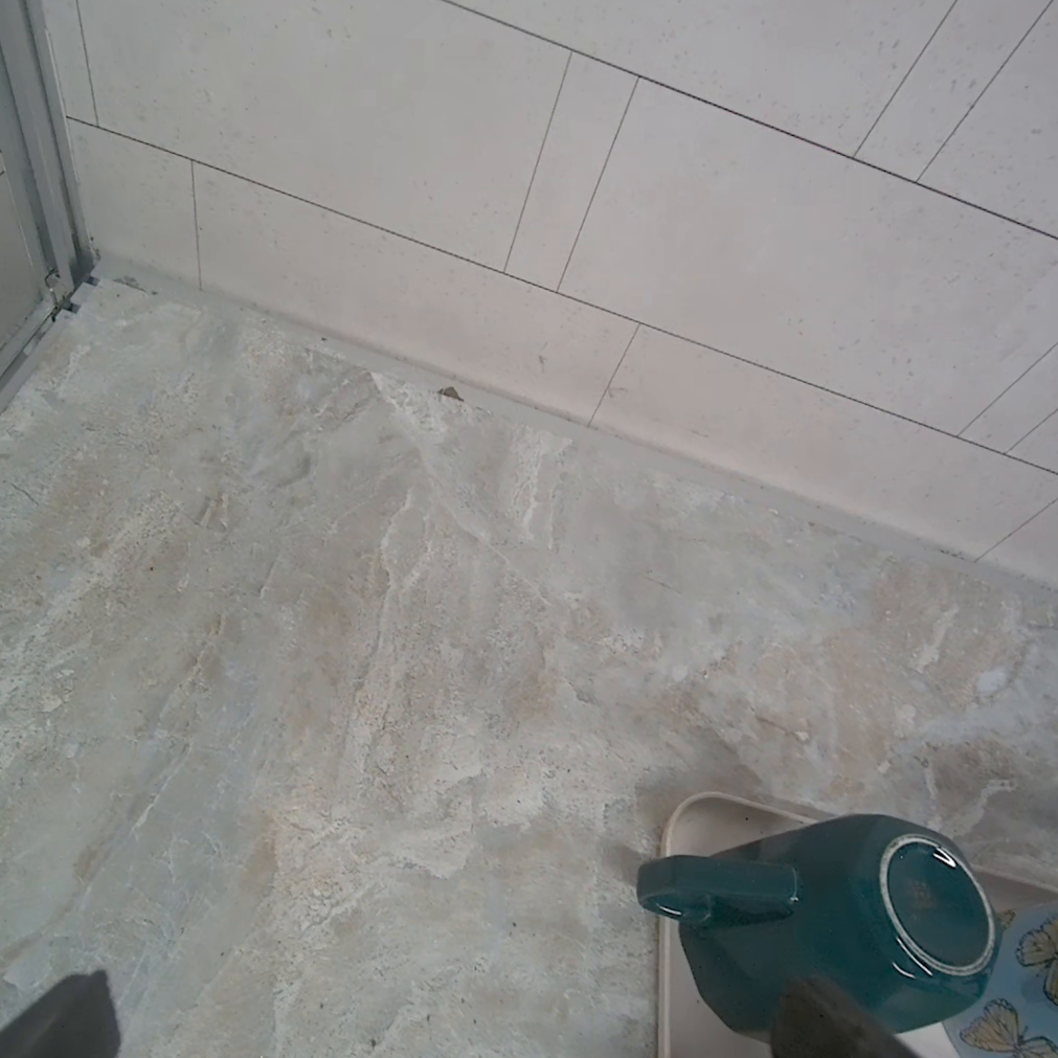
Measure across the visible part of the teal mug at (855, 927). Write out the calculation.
Actual size ≈ 12.5 cm
Edges: (689, 965), (986, 898)
Size in pixels = √((986 - 689)² + (965 - 898)²) = 304 px
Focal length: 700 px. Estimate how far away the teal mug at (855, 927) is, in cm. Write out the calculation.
Depth = focal length × actual size / size in pixels = 700 × 12.5 / 304 = 28.8 cm
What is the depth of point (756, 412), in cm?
51.0
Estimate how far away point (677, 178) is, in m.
0.403
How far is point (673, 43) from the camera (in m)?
0.356
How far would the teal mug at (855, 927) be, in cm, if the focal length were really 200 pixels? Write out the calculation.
Depth = focal length × actual size / size in pixels = 200 × 12.5 / 304 = 8.2 cm
